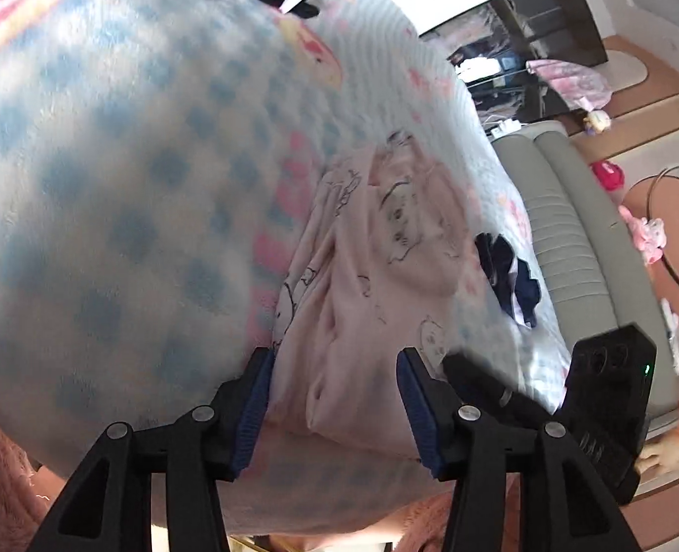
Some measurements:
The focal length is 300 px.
Query: How far from the camera would you say the small dark navy garment at pixel <509, 274> is in centimeters? Just the number.
Result: 54.0
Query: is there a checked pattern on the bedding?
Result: yes, blue and white checks
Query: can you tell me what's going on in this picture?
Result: a black two-jawed gripper is reaching over a bed with a light pink printed garment on patterned bedding, with a dark piece of clothing and a grey padded surface off to the right.
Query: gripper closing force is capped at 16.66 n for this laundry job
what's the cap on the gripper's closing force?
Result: the closing force is capped at 16.66 n.
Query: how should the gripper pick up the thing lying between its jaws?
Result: pinch a fold of the soft fabric gently and lift it slowly so it doesn't snag the bedding underneath.
Query: Given point <290, 130> and the grey padded headboard at pixel <567, 225>, return the one farther from the camera.
Result: grey padded headboard at pixel <567, 225>
